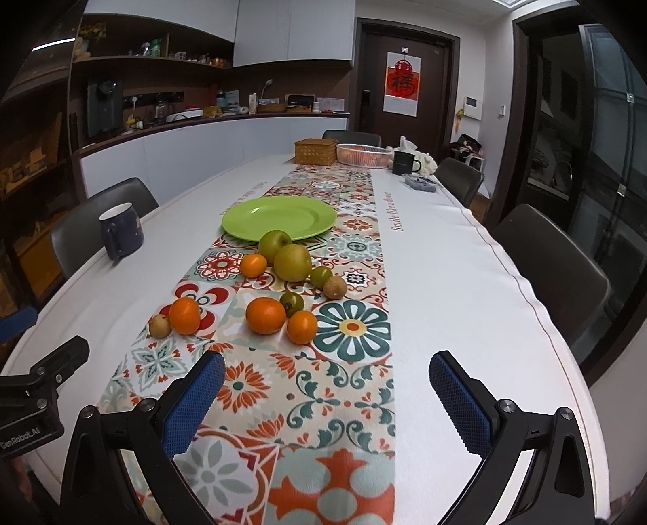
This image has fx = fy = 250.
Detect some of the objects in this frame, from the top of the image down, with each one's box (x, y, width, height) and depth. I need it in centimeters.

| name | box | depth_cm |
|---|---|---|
| black chair | [323, 130, 58, 17] | 136.3 |
| woven basket | [294, 139, 44, 27] | 94.8 |
| clear plastic basket | [337, 144, 55, 24] | 97.5 |
| black mug | [392, 151, 29, 24] | 90.3 |
| black chair | [434, 158, 50, 50] | 77.1 |
| green plate | [222, 196, 114, 46] | 49.9 |
| black mug | [99, 202, 45, 59] | 34.4 |
| green apple | [258, 230, 34, 35] | 33.8 |
| green apple | [274, 244, 38, 39] | 30.8 |
| orange fruit | [239, 254, 29, 24] | 32.3 |
| small green fruit | [310, 266, 23, 23] | 31.8 |
| small brown fruit | [323, 275, 24, 24] | 29.8 |
| small green fruit | [279, 292, 25, 26] | 27.0 |
| orange fruit | [245, 297, 41, 38] | 24.3 |
| orange fruit | [168, 297, 33, 38] | 23.2 |
| orange fruit | [287, 311, 30, 34] | 24.1 |
| small brown fruit | [148, 314, 23, 25] | 22.7 |

